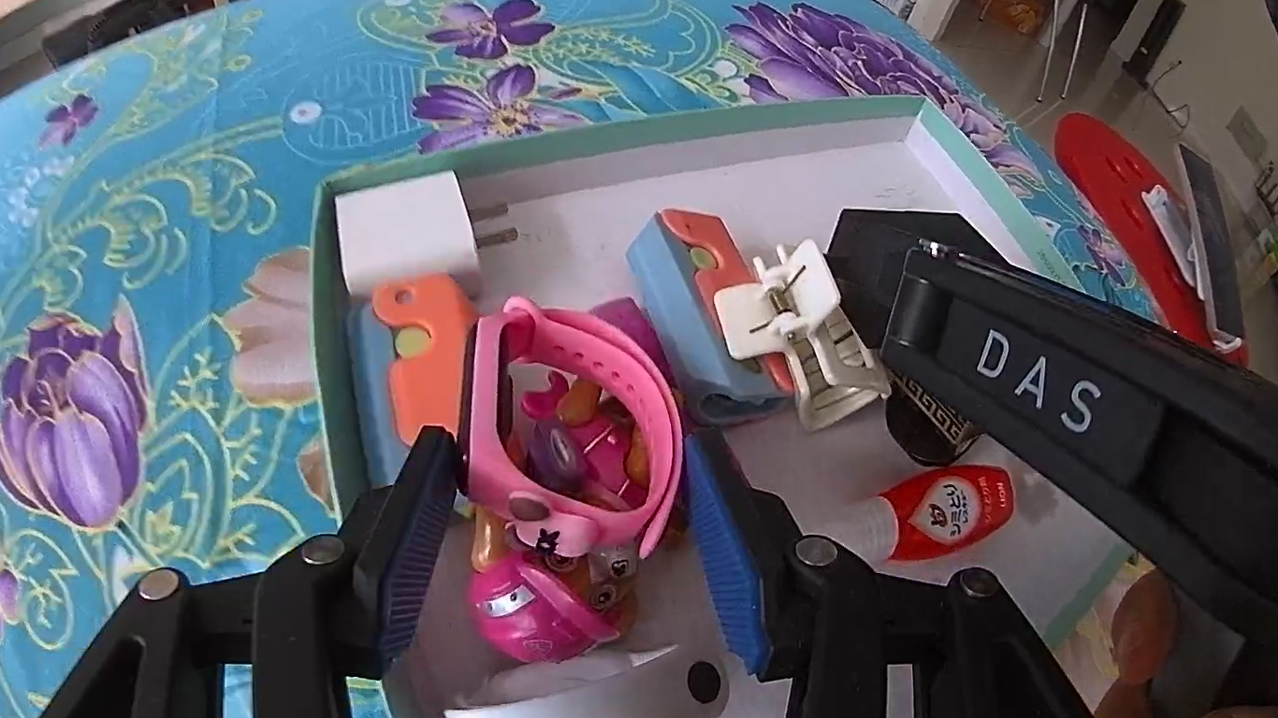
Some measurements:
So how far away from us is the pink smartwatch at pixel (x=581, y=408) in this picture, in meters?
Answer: Roughly 0.138 m from the viewpoint.
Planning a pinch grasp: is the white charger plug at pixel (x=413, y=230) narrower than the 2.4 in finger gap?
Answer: Yes
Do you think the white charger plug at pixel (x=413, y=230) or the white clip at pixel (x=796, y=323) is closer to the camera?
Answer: That's the white clip.
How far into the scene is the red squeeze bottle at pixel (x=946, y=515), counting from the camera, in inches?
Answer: Looks like 5.2 in.
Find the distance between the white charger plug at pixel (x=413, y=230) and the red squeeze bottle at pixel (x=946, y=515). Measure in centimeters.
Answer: Somewhere around 18.4 cm.
